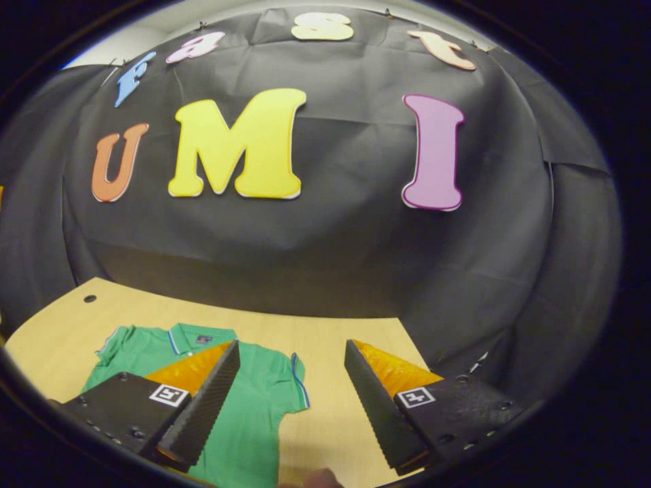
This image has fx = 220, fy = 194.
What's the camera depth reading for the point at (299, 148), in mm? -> 413 mm
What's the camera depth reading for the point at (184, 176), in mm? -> 425 mm
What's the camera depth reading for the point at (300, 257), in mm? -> 481 mm
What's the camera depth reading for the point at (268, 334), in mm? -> 472 mm
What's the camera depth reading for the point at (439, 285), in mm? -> 509 mm
